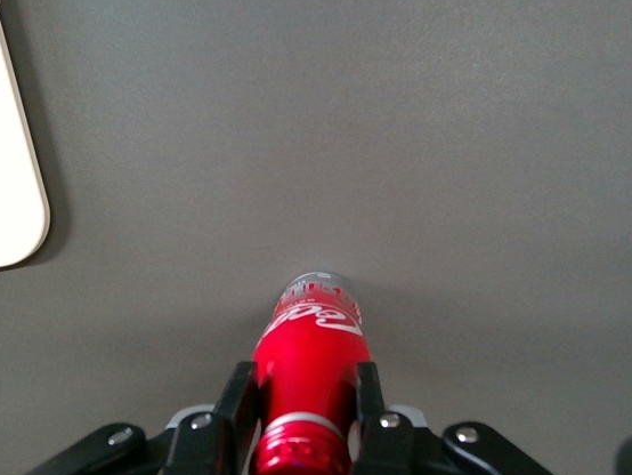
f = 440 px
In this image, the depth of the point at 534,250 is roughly 277 millimetres.
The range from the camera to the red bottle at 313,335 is 172 millimetres.
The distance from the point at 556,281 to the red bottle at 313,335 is 189 millimetres.
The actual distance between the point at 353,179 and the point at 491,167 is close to 87 millimetres.
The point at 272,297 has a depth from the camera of 288 millimetres.
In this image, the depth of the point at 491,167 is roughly 272 millimetres.
